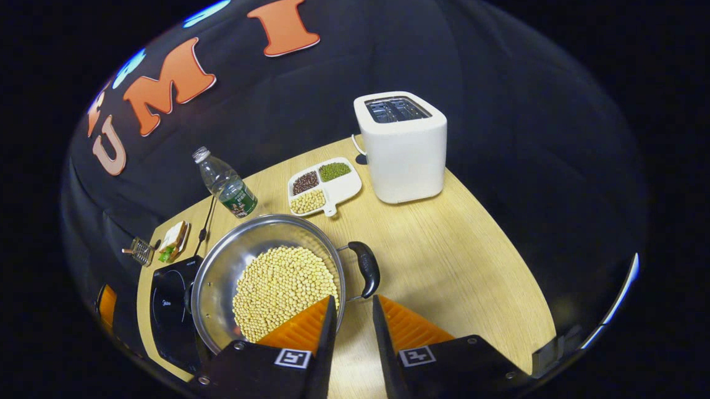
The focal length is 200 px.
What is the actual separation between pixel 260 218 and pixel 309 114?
0.435 metres

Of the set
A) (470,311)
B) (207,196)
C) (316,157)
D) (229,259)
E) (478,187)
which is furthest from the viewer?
(478,187)

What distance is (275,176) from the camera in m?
0.538

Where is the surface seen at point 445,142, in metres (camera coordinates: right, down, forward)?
(0.134, -0.098, 0.262)

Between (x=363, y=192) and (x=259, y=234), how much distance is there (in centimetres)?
21.1

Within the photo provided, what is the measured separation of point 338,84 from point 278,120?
0.739 ft

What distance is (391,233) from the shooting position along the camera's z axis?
30.1 cm

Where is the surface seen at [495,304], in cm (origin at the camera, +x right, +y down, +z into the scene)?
(18.3, 14.8, 17.4)

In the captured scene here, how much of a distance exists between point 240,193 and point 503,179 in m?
0.837

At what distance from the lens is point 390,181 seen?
30.0cm

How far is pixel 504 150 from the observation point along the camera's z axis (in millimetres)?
543

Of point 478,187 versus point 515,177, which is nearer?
point 515,177

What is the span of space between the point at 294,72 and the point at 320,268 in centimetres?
58.2

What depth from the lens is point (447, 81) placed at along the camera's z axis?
51.3cm

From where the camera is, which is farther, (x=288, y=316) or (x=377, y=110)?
(x=377, y=110)

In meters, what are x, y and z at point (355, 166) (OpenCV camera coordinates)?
(0.002, -0.089, 0.464)

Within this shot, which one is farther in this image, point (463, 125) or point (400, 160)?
point (463, 125)

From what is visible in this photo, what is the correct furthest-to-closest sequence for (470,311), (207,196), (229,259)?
(207,196)
(229,259)
(470,311)

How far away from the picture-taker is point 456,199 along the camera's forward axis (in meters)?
0.319

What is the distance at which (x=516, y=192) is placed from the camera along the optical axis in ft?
1.889

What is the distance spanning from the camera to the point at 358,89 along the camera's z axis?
54.0cm

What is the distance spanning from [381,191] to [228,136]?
0.539m

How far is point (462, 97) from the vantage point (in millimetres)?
554
